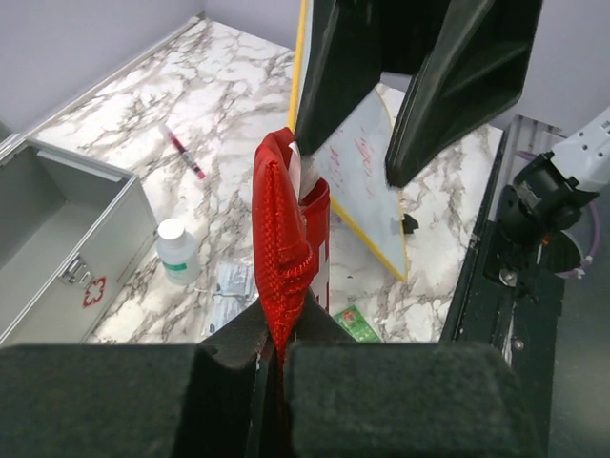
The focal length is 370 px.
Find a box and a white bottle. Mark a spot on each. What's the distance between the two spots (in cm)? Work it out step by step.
Box: at (79, 224), depth ≈ 52.1 cm
White bottle: at (176, 245), depth ≈ 42.4 cm
Offset across the image ≈ 17.4 cm
Depth offset = 52.1 - 42.4 = 9.7 cm
Distance = √(offset across the image² + depth offset²) = √(17.4² + 9.7²) = 19.9 cm
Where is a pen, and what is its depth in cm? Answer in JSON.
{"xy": [185, 155], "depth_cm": 61.4}
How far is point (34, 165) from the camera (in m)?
0.470
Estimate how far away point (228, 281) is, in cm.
48.6
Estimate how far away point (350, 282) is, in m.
0.515
